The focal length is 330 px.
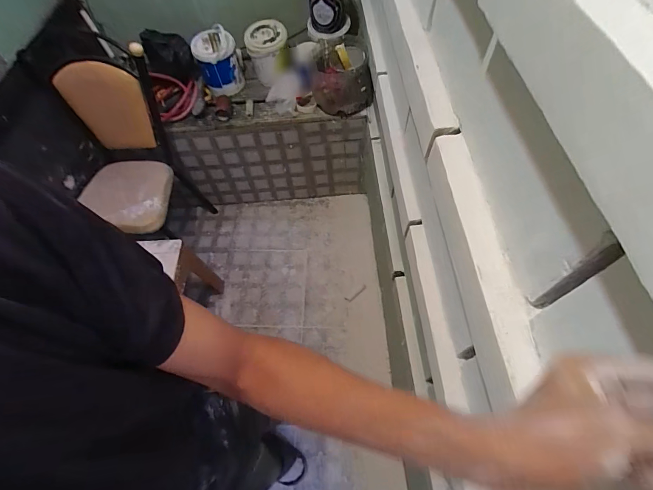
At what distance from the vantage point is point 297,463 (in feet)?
4.131

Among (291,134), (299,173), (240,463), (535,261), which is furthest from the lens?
(299,173)

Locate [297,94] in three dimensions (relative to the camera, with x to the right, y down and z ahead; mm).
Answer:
(-119, -627, 1395)

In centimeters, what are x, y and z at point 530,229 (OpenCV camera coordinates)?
(24.8, -1.8, 40.7)

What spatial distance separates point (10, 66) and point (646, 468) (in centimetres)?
165.1

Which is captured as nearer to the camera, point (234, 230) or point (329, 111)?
point (329, 111)

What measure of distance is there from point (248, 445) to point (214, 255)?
49.03 inches

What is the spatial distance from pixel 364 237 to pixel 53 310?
1.585 m

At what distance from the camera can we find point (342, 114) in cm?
139.0

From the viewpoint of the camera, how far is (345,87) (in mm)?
1316

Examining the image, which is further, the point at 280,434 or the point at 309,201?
the point at 309,201

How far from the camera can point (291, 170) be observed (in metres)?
1.659

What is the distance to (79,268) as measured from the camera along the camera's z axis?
208 mm

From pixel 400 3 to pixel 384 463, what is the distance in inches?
56.62

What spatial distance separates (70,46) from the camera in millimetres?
1172

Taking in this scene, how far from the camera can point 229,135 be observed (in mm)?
1417

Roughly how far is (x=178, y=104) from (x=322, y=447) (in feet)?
5.029

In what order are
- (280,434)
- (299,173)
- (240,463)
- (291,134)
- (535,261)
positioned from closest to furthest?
(535,261), (240,463), (280,434), (291,134), (299,173)

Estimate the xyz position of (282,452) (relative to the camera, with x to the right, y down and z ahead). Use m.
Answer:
(-0.162, 0.767, 1.236)

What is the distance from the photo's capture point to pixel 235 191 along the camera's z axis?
1.740m

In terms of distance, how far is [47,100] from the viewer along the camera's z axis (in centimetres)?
116.2

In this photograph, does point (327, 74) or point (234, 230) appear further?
point (234, 230)

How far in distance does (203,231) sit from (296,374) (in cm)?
158.9
